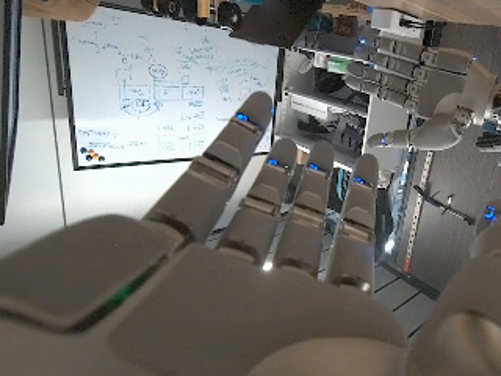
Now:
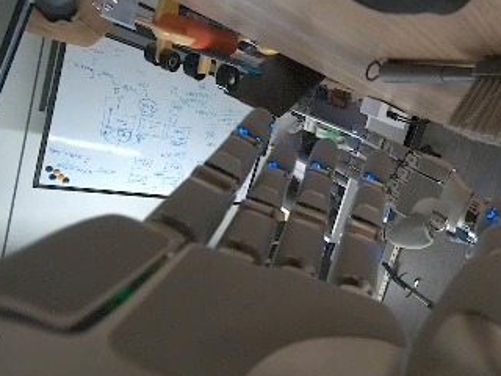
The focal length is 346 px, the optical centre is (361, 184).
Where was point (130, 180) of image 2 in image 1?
[160, 148]
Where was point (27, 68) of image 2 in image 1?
[36, 53]
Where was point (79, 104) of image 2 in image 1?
[93, 81]
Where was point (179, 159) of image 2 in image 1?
[199, 119]
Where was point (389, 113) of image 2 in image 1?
[402, 21]
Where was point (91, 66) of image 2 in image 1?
[94, 40]
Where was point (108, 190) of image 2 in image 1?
[142, 161]
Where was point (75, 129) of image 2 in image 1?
[97, 107]
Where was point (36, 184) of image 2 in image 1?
[76, 166]
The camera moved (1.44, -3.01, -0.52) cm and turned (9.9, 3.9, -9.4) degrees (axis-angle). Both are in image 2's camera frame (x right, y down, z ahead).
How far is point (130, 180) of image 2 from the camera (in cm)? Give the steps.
Same point in image 1: (160, 148)
Lens distortion: small
Without the rotation = (160, 148) rotated by (-9.9, -3.9, 9.4) degrees = (134, 172)
Parallax in y = 172 - 180 = -8 px, too small to triangulate
Depth by eye ~ 200.3 cm
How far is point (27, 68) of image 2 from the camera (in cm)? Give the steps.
Same point in image 1: (36, 53)
Lens distortion: small, but non-square pixels can throw off triangulation
Depth by eye ~ 171.7 cm
